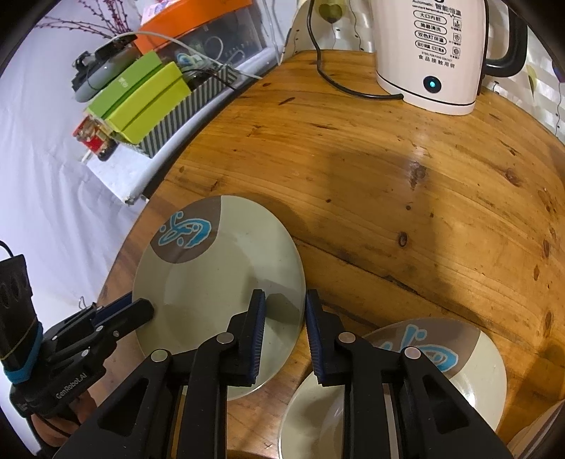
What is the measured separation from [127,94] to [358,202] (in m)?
0.396

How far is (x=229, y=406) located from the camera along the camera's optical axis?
0.396 ft

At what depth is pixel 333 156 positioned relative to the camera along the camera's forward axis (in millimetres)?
178

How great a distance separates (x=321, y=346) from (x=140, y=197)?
351 mm

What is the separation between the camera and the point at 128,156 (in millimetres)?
340

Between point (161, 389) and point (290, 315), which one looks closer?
point (161, 389)

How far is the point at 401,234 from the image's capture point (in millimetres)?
135

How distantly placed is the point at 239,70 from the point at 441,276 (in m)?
0.466

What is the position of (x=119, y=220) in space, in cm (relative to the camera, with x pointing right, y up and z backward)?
(-80.5, 9.8, -85.4)

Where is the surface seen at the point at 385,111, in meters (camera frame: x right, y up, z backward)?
(0.112, 0.139, -0.186)

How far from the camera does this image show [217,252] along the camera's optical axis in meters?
0.155

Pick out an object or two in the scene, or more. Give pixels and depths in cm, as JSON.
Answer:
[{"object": "desk", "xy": [405, 184], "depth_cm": 14.8}]

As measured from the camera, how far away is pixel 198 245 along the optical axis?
162 millimetres

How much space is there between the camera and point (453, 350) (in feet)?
0.270

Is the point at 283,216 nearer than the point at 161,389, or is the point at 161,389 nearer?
the point at 161,389

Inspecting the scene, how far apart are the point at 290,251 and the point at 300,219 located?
42 millimetres

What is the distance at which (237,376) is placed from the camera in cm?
6.2

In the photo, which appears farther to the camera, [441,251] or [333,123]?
[333,123]
